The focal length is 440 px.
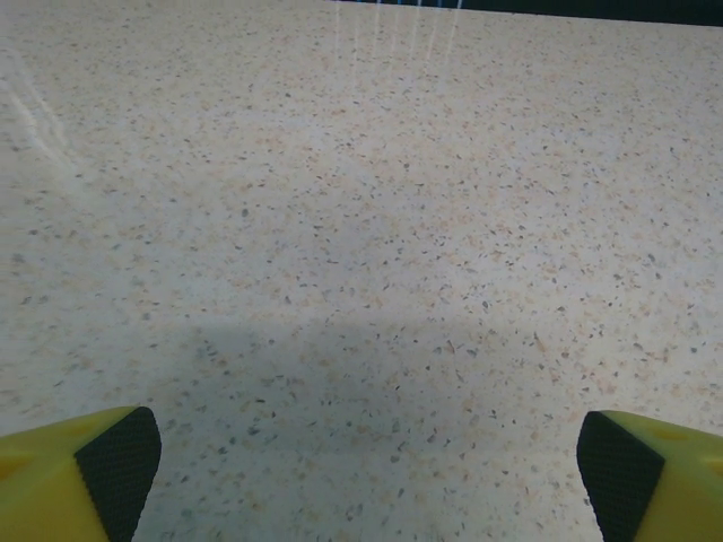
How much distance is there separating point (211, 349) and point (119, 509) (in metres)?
0.10

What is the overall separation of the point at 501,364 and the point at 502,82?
22.1 centimetres

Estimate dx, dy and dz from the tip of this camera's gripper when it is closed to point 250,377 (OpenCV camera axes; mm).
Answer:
(-46, 9, 82)

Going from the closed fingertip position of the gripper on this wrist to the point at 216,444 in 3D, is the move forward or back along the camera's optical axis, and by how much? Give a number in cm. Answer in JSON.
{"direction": "forward", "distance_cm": 6.7}

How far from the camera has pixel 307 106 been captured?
283 mm

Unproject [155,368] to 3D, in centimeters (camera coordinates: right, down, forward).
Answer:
(-8.3, 3.9, 17.5)

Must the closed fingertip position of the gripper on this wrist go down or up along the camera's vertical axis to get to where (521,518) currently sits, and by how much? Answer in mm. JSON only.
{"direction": "down", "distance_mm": 52}

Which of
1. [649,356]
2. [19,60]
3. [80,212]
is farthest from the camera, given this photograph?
[19,60]

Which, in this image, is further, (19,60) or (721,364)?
(19,60)

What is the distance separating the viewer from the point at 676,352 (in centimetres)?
19.5

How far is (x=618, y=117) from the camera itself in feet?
0.98

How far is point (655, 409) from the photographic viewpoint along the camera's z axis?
17.9cm

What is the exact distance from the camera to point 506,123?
0.29 meters

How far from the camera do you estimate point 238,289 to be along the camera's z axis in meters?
0.20

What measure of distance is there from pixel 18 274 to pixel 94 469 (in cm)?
16.8

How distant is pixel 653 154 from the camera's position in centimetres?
27.8

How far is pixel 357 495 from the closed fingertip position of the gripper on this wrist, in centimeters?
7.5

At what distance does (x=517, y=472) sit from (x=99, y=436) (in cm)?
14.1

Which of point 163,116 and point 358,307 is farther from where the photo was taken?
point 163,116

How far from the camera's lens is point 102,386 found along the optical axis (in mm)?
169

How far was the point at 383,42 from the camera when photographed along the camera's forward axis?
1.108ft

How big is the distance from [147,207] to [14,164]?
0.08 m

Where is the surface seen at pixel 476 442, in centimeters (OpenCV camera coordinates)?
(4.4, 6.5, 16.6)

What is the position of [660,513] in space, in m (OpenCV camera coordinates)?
(0.047, 0.038, 0.068)

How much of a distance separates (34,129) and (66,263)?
11.0 centimetres

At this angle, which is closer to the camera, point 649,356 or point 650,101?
point 649,356

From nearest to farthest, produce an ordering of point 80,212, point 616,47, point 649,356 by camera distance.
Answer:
point 649,356, point 80,212, point 616,47
